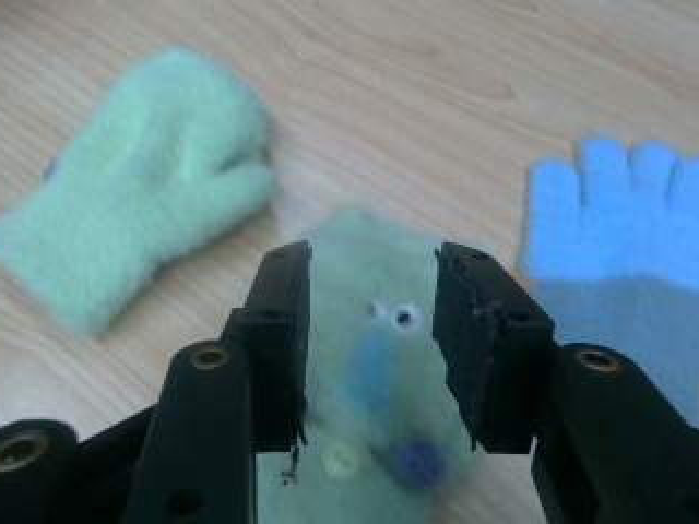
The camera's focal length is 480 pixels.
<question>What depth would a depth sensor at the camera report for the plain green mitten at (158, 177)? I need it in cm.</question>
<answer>16.9</answer>
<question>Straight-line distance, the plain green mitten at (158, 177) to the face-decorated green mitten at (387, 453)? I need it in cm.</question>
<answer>12.0</answer>
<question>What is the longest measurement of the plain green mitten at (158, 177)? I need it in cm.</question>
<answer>10.7</answer>
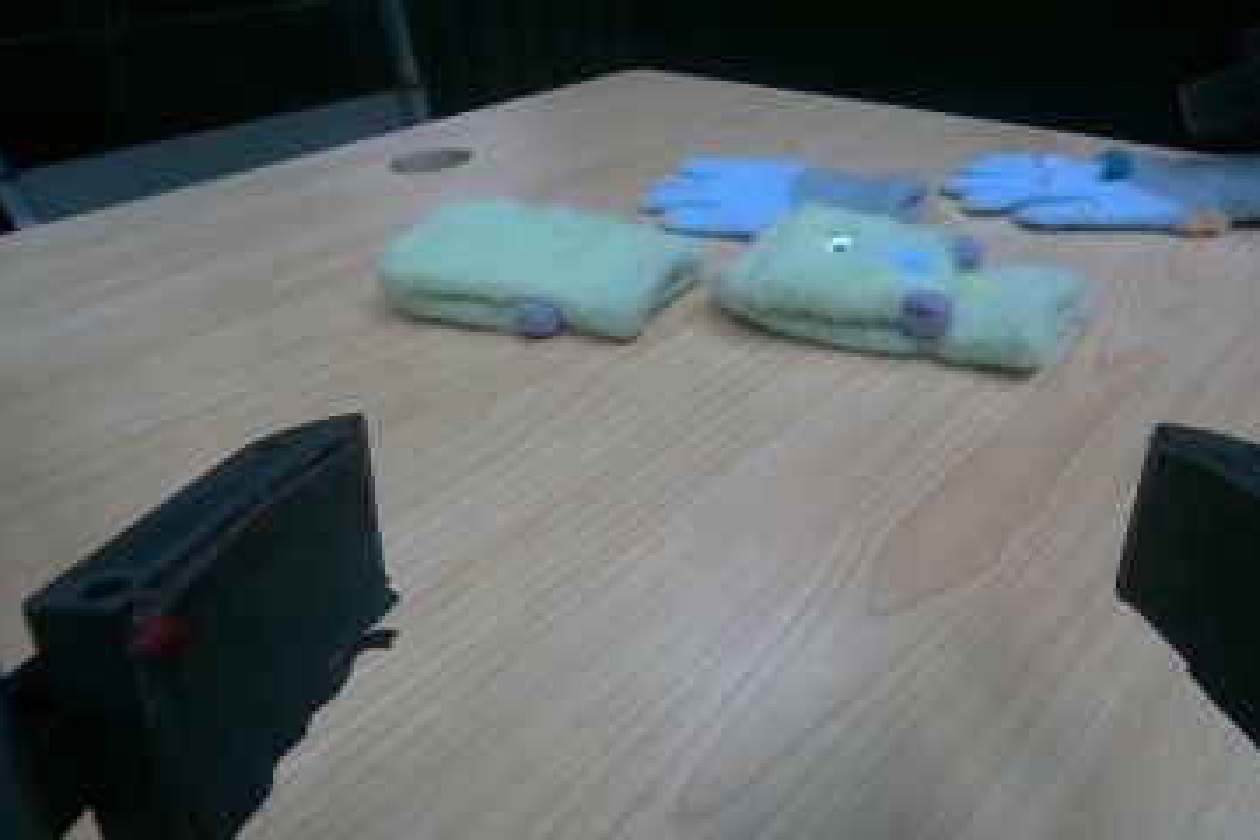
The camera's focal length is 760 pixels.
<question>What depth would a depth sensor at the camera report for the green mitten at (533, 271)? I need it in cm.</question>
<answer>27.1</answer>
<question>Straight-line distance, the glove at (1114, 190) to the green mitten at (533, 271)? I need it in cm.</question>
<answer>25.2</answer>
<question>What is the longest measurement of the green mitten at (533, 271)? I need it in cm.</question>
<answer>11.3</answer>
